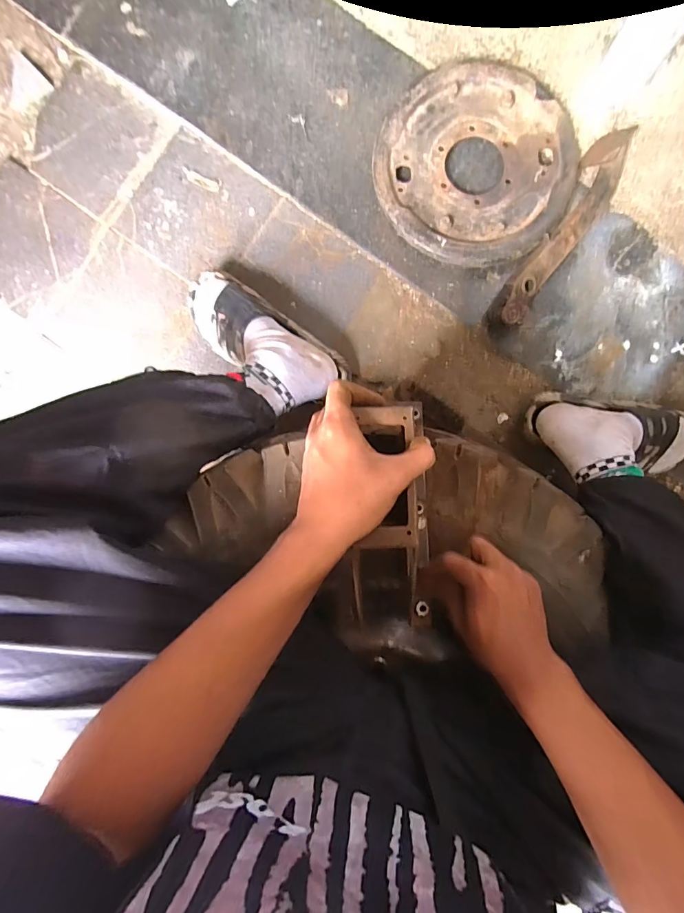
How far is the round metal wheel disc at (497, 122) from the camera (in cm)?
62.5
